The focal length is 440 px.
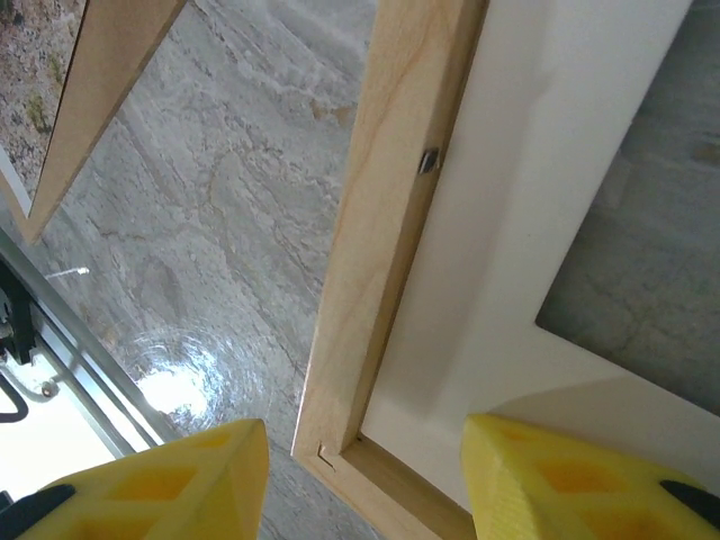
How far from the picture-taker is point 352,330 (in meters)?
0.10

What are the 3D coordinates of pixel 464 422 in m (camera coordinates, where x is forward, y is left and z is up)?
(0.093, -0.022, -0.032)

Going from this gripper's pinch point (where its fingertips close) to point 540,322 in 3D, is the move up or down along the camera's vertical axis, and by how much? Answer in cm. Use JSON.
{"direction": "up", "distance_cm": 2.6}

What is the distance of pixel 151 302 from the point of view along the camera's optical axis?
179 mm

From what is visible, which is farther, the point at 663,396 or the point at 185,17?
the point at 185,17

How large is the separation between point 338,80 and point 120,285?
0.484 ft

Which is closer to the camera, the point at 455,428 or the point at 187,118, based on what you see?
the point at 455,428

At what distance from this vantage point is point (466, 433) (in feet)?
0.30

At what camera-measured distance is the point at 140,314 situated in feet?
0.62

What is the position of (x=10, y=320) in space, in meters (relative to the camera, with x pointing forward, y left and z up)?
(0.287, 0.232, -0.033)

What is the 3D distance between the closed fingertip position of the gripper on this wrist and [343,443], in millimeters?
19

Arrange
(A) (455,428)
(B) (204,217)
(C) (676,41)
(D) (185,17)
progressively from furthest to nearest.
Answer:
(B) (204,217) > (D) (185,17) > (A) (455,428) > (C) (676,41)

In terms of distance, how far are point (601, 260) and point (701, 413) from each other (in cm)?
2.8

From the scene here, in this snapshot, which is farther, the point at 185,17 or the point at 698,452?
the point at 185,17

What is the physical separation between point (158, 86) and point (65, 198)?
0.10 meters

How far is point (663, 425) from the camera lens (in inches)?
2.84

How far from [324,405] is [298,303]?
3.0 cm

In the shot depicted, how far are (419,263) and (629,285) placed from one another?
0.04 m

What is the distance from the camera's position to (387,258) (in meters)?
0.09

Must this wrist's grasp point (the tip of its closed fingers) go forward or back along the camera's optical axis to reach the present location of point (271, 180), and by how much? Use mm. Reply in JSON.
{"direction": "forward", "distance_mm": 21}

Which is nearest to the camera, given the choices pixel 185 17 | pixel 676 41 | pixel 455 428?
pixel 676 41

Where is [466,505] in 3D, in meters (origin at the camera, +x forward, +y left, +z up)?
(0.100, -0.024, -0.054)

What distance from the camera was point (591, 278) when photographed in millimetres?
76

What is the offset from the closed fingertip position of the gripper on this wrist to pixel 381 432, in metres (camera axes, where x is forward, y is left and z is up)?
(0.015, -0.004, -0.005)

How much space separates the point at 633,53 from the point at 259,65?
0.08m

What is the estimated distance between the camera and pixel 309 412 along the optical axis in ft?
0.37

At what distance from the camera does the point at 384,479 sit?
106mm
